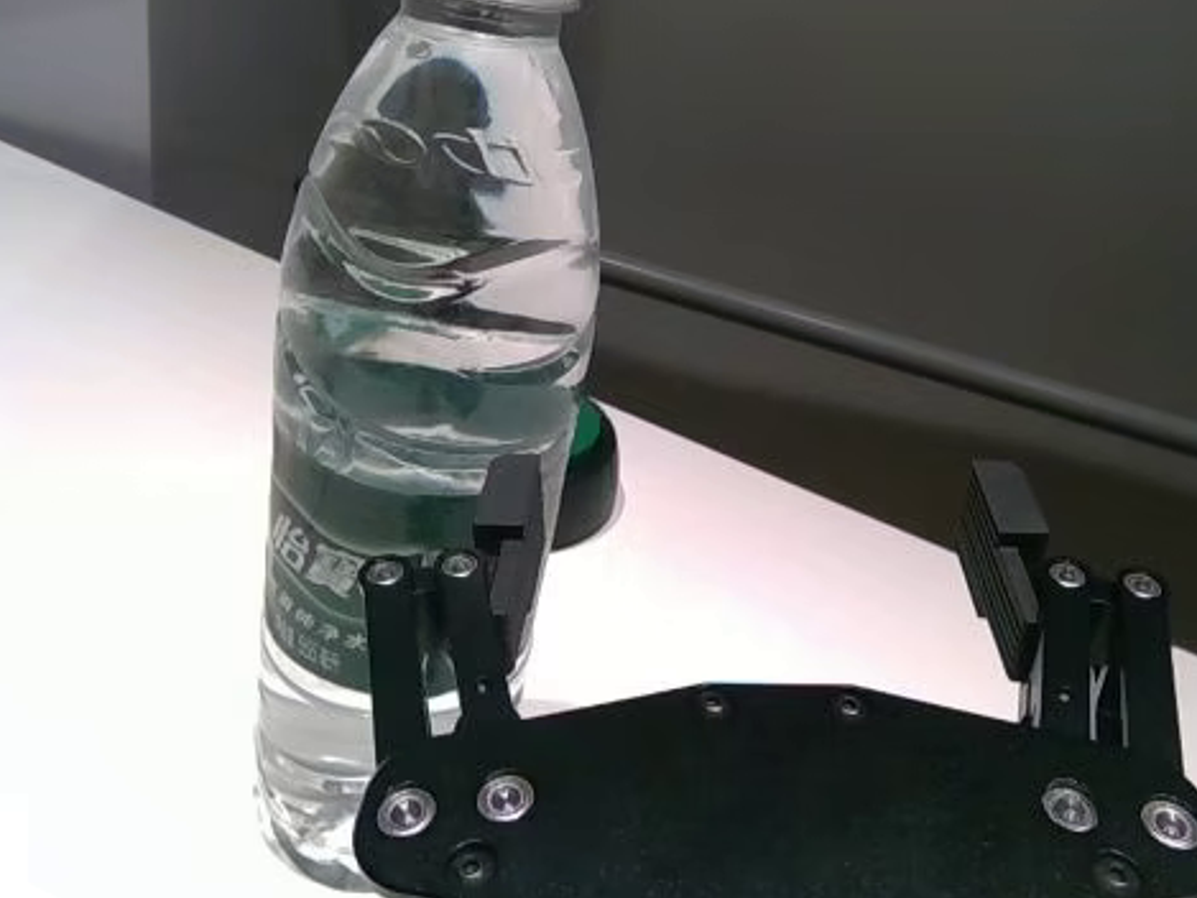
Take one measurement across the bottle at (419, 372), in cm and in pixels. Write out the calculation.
Actual size ≈ 5.5 cm
Endpoints: (277, 362), (580, 384)
Apparent size = √((580 − 277)² + (384 − 362)²) = 304 px
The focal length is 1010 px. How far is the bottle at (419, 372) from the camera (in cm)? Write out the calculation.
Depth = focal length × actual size ÷ apparent size = 1010 × 5.5 ÷ 304 = 18.3 cm
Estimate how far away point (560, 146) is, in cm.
17.4
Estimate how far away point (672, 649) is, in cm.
33.2
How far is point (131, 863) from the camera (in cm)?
23.3
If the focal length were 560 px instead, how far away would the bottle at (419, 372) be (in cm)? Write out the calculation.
Depth = focal length × actual size ÷ apparent size = 560 × 5.5 ÷ 304 = 10.1 cm
